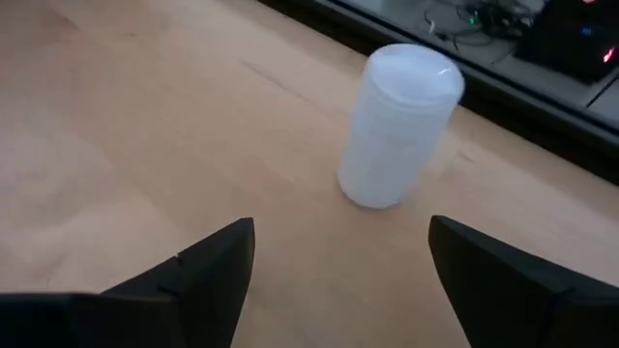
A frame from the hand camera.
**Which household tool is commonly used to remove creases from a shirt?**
A clothes iron

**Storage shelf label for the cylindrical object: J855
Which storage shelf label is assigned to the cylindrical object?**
J855

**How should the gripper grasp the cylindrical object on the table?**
Gently, around its sides

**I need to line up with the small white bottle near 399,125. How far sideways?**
1.7cm right

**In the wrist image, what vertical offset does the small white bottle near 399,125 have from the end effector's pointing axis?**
3.6cm up

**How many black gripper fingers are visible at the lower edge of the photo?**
Two black gripper fingers are visible.

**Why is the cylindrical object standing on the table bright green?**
The cylindrical object is white, not bright green.

